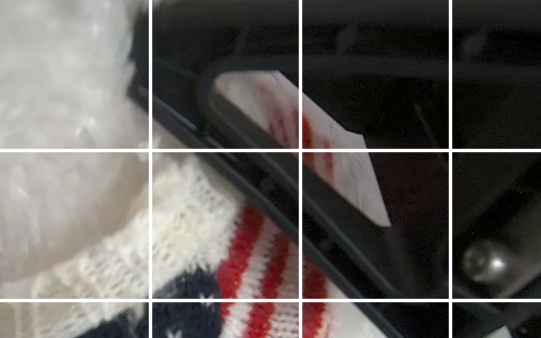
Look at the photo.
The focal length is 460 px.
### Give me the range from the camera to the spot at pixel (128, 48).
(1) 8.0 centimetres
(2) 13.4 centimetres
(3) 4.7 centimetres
1

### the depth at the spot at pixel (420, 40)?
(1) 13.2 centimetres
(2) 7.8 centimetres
2

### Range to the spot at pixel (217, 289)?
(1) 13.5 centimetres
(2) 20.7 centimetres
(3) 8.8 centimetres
3

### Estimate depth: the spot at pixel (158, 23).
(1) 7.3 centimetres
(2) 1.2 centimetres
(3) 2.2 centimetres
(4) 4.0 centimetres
1

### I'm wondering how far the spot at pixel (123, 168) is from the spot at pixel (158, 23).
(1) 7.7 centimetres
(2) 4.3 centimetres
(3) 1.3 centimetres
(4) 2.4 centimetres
4

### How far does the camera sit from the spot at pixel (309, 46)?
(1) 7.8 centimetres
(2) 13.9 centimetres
1

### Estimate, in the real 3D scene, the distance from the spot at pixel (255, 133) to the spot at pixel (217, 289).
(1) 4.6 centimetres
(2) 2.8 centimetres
2

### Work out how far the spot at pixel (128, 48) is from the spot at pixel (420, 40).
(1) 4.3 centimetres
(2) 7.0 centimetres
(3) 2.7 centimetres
1

